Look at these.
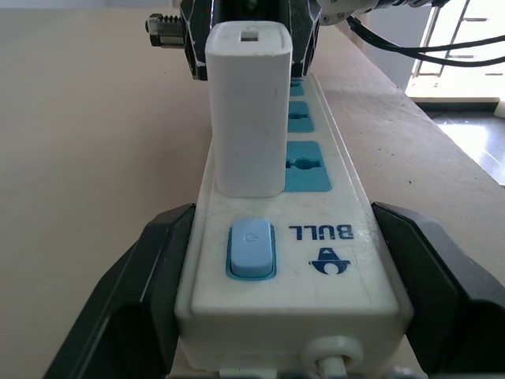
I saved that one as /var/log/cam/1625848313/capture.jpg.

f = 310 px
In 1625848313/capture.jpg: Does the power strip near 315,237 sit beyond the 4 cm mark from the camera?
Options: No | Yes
Yes
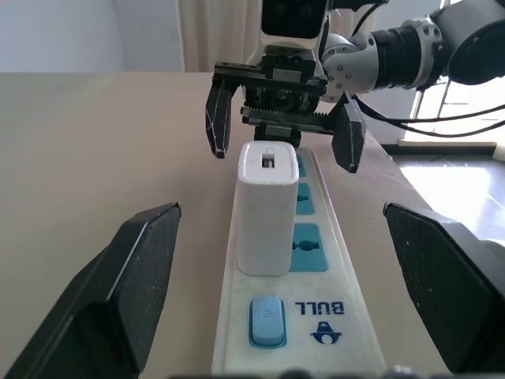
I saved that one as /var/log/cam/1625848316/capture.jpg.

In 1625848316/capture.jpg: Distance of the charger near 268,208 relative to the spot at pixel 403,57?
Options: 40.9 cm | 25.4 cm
25.4 cm
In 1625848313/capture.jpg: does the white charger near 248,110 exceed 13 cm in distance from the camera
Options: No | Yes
No
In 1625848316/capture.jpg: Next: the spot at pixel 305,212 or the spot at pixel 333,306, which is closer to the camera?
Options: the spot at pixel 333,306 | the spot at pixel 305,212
the spot at pixel 333,306
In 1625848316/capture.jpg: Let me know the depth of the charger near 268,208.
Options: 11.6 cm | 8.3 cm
11.6 cm
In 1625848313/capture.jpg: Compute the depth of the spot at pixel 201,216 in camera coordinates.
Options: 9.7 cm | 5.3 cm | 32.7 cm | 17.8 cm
9.7 cm
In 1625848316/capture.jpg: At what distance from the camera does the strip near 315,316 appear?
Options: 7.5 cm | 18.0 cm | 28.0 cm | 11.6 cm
11.6 cm
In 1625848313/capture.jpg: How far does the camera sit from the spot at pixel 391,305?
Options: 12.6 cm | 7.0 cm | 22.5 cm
7.0 cm
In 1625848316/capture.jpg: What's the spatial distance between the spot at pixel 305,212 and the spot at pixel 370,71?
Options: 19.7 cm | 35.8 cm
19.7 cm
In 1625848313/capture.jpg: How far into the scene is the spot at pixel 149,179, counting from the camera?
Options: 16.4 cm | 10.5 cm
16.4 cm
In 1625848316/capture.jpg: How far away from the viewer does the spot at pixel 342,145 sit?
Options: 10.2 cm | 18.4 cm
18.4 cm
